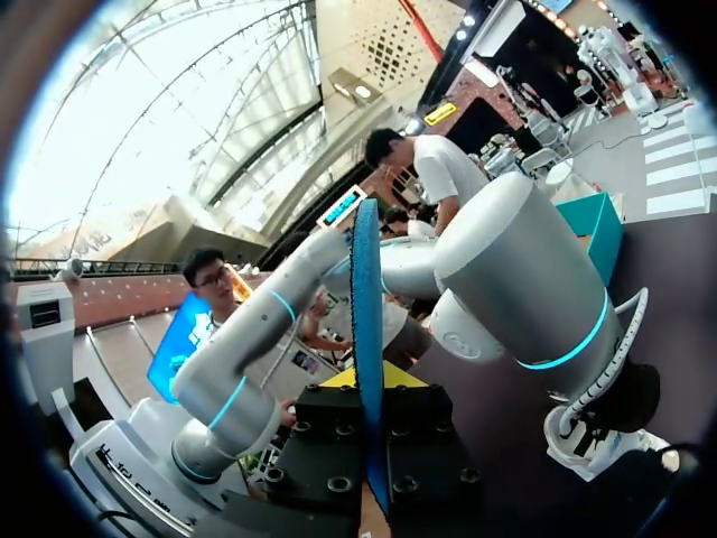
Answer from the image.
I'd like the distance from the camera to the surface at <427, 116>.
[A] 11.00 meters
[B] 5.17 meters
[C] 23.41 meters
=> [B] 5.17 meters
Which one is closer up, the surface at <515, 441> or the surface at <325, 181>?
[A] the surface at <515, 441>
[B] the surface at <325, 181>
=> [A] the surface at <515, 441>
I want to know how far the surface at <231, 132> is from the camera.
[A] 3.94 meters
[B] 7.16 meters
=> [A] 3.94 meters
